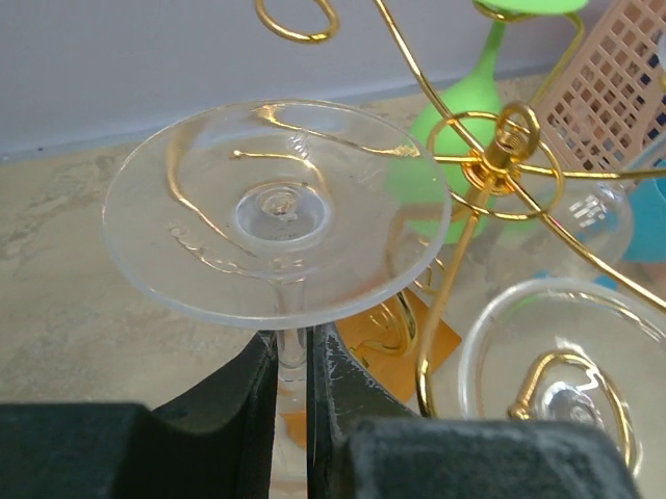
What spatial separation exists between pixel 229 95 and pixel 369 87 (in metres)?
0.208

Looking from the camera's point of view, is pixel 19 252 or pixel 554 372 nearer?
pixel 554 372

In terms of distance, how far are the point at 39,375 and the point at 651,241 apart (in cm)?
59.3

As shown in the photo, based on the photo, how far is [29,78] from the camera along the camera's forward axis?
1.588 feet

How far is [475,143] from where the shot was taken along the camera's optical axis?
0.605 feet

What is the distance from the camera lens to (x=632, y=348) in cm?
11.3

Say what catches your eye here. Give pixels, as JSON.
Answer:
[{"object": "wine glass", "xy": [278, 213]}]

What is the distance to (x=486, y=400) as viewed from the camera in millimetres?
101

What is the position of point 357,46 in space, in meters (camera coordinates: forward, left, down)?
(0.603, -0.033, -0.274)

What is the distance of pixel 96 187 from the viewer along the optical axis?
520 mm

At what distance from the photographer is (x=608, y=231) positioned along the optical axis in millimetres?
267

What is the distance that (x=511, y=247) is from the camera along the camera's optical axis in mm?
554

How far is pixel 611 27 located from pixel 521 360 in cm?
58.7

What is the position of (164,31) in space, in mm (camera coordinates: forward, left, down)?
(495, 188, -243)

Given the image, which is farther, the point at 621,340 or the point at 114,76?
the point at 114,76

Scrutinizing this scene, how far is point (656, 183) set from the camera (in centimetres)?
44.1

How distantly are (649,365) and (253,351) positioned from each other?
0.100m

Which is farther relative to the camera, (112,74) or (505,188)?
(112,74)
